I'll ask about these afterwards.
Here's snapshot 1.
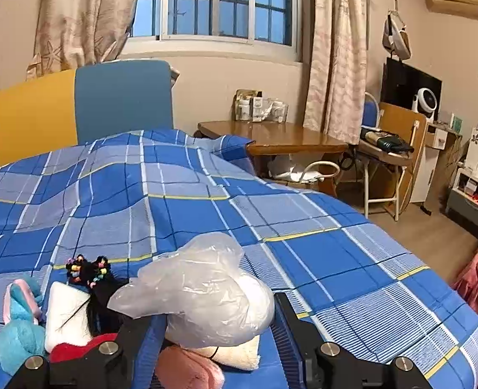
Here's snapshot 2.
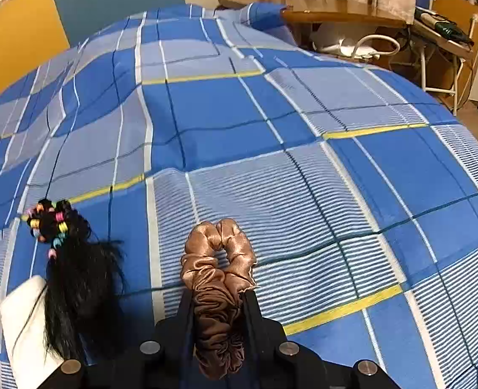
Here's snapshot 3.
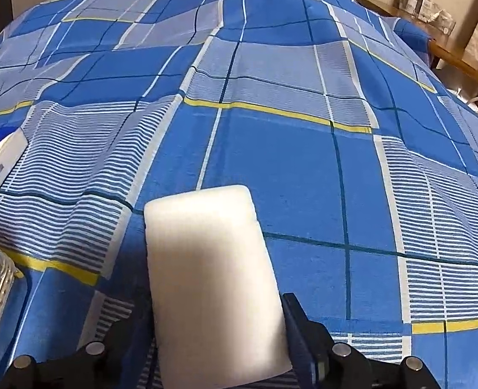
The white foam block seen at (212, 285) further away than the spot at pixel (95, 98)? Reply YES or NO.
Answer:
NO
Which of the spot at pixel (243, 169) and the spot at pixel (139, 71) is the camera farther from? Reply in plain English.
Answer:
The spot at pixel (139, 71) is deeper.
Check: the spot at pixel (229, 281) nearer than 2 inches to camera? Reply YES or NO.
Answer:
NO
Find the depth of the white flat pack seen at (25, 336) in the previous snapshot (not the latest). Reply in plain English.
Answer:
Its depth is about 4.4 inches.
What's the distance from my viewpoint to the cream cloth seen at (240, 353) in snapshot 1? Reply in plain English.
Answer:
7.9 inches, roughly.
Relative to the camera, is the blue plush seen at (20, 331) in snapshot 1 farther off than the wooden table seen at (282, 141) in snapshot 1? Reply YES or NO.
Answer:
NO
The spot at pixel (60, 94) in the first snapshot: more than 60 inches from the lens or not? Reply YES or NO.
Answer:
NO
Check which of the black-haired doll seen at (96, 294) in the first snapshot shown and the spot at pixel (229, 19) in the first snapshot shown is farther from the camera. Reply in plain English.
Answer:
The spot at pixel (229, 19) in the first snapshot shown, it's more distant.
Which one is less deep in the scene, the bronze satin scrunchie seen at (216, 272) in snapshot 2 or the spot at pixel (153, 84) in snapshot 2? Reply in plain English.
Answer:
Should be the bronze satin scrunchie seen at (216, 272) in snapshot 2.
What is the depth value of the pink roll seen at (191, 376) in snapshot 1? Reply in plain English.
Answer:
It's roughly 6.4 inches from the lens.
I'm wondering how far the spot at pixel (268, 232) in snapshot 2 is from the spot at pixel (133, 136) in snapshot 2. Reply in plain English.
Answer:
approx 7.6 inches
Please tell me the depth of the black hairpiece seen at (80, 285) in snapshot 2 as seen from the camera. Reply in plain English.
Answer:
It's 5.2 inches away.
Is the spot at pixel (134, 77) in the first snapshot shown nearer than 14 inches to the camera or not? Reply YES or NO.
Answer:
NO
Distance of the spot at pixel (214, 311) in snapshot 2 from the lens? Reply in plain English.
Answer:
About 4.0 inches from the camera.
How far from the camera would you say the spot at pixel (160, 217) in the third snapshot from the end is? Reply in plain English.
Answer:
It's 17.3 inches away.
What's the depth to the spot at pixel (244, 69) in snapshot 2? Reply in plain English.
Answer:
13.5 inches from the camera.
